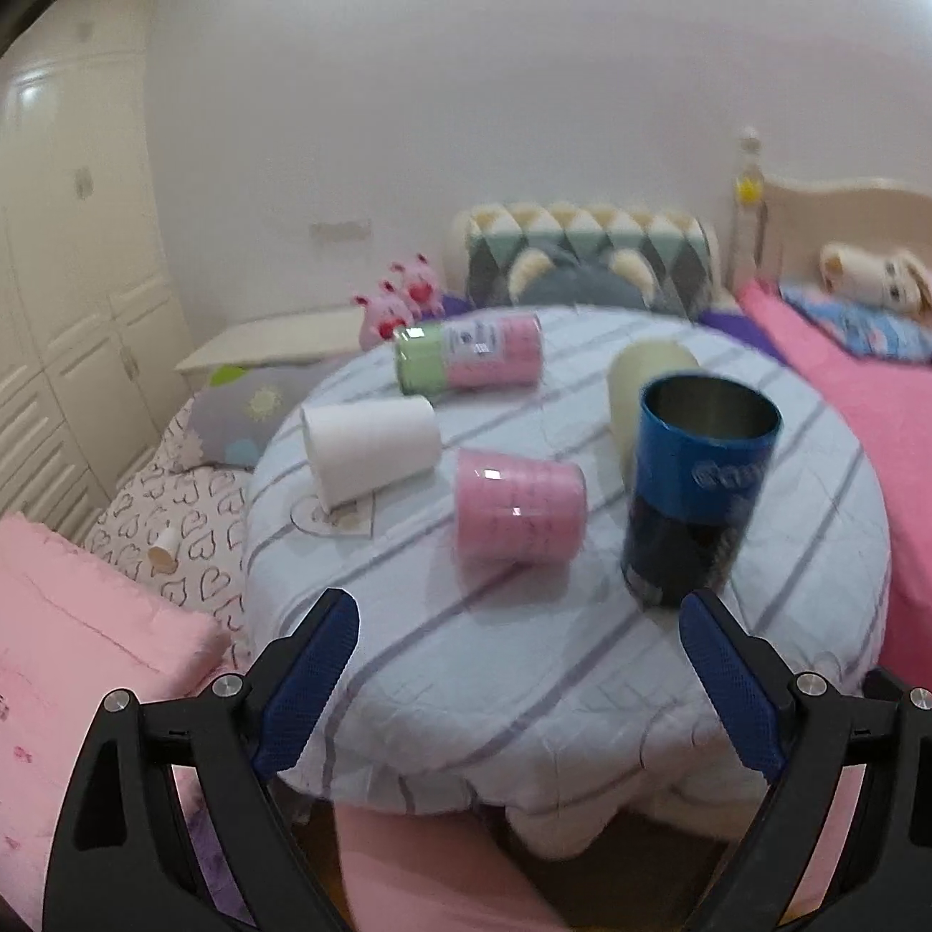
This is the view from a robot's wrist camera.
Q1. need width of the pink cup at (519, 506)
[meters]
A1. Close to 0.067 meters.

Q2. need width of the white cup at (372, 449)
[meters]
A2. Close to 0.060 meters.

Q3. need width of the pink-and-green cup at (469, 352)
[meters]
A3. Close to 0.066 meters.

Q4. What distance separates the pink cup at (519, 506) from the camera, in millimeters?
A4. I'd estimate 220 millimeters.

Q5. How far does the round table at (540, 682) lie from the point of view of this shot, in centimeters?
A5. About 19.4 centimeters from the camera.

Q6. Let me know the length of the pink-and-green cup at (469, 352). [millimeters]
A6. My estimate is 131 millimeters.

